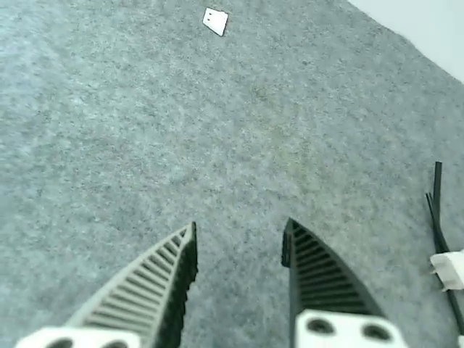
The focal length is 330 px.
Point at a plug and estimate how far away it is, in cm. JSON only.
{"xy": [449, 269], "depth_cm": 21.8}
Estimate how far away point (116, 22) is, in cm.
26.3
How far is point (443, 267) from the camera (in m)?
0.22
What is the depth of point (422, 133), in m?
0.29
